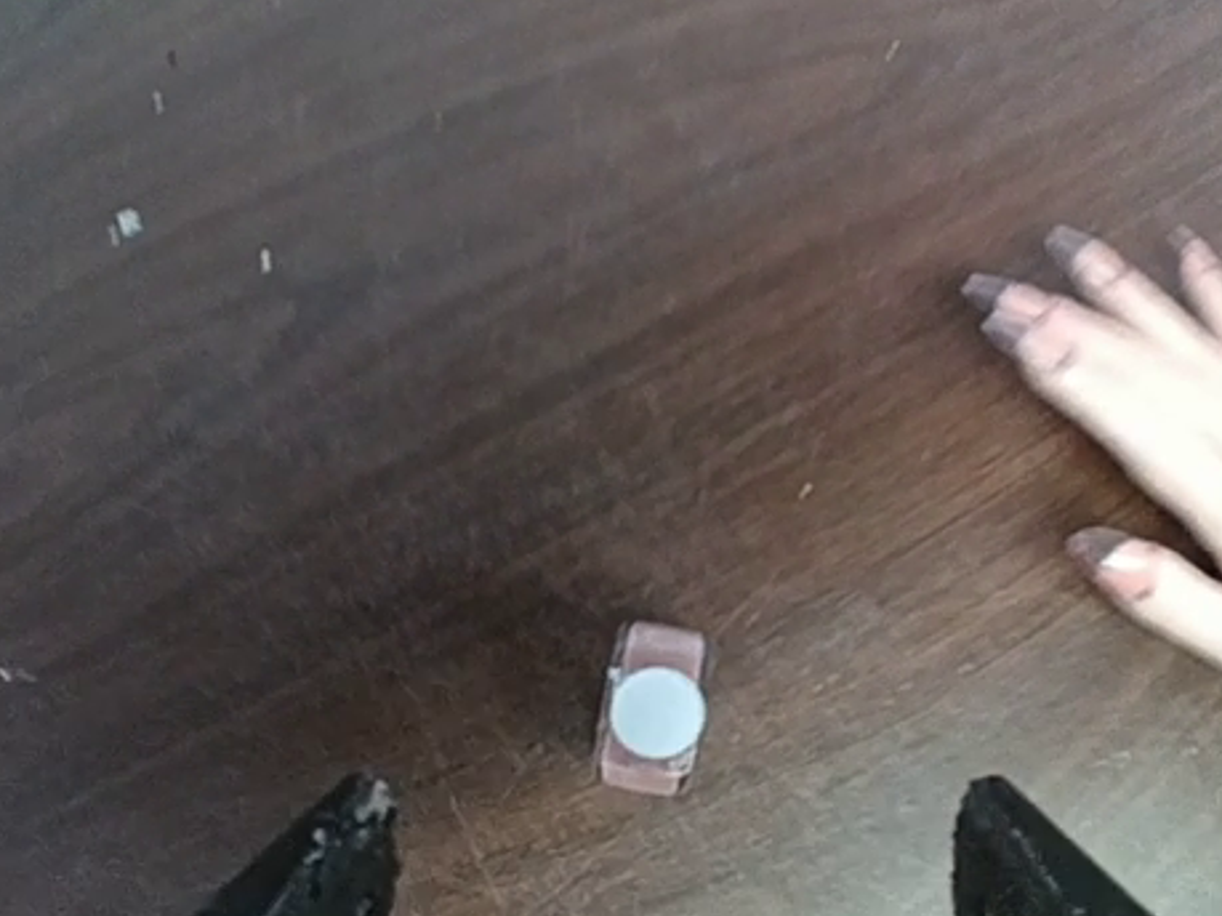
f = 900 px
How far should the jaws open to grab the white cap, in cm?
My estimate is 1.8 centimeters.
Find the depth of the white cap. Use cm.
16.2 centimeters or so.
